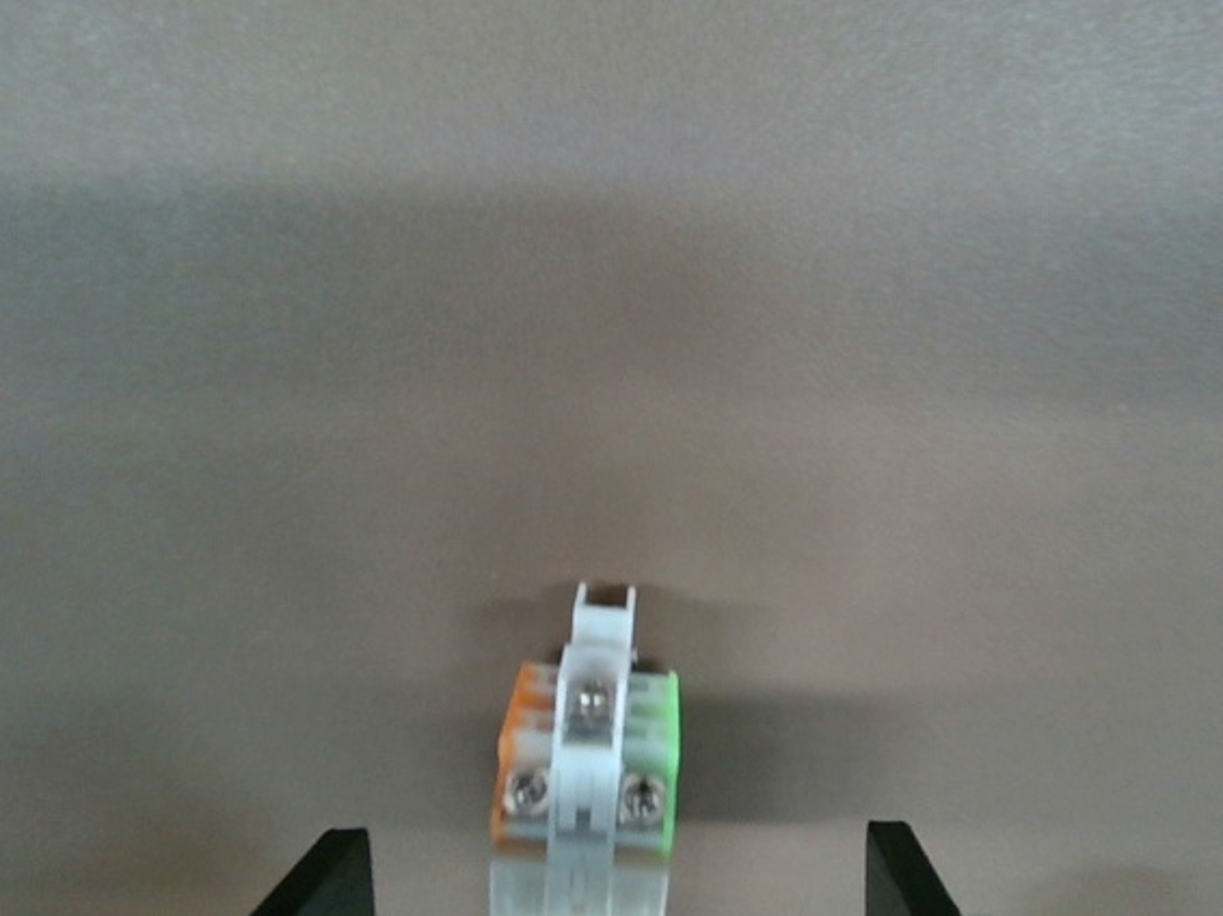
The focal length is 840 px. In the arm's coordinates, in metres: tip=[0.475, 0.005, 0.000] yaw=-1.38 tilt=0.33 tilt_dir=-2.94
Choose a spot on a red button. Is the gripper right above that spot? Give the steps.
Red button: at (588, 822)
Where the gripper would land: (624, 844)
Gap right in the image ≈ -0.003 m
Gap up in the image ≈ 0.026 m
Image right, in the arm's axes = (cos(yaw), sin(yaw)) = (cos(-1.38), sin(-1.38)) = (0.190, -0.982)
Image up, in the arm's axes = (-sin(yaw), cos(yaw)) = (0.982, 0.190)
Move = gap right × image right + gap up × image up = -0.003 × (0.190, -0.982) + 0.026 × (0.982, 0.190) = (0.025, 0.008) m
Target = tip + move = (0.475, 0.005) + (0.025, 0.008) = (0.500, 0.013) m
Length of the move = √(0.025² + 0.008²) = 0.026 m
Lined up (within 0.02 m)? 0.026 ≥ 0.02, so no
